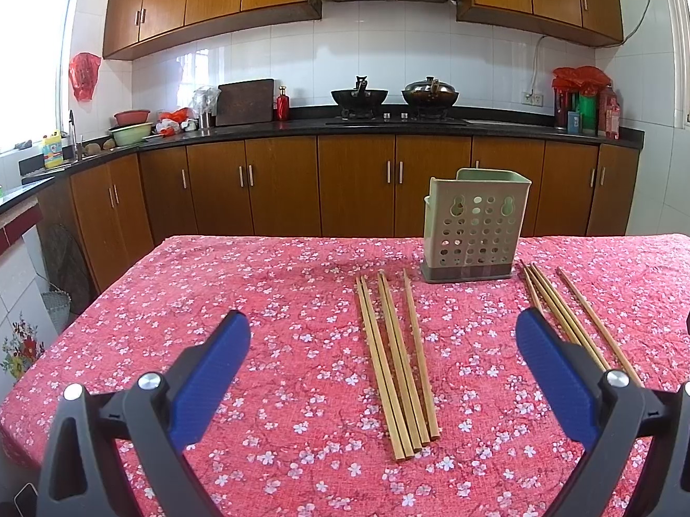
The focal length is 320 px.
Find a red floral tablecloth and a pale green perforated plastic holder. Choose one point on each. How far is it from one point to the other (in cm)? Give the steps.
Red floral tablecloth: pixel (262, 301), depth ≈ 36.3 cm
Pale green perforated plastic holder: pixel (473, 226), depth ≈ 39.5 cm
Difference across the image ≈ 27.7 cm
Depth difference = 39.5 - 36.3 = 3.2 cm
Distance = √(difference across the image² + depth difference²) = √(27.7² + 3.2²) = 27.9 cm
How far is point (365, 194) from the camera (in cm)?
158.4
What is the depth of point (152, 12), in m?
1.322
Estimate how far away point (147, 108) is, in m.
1.888
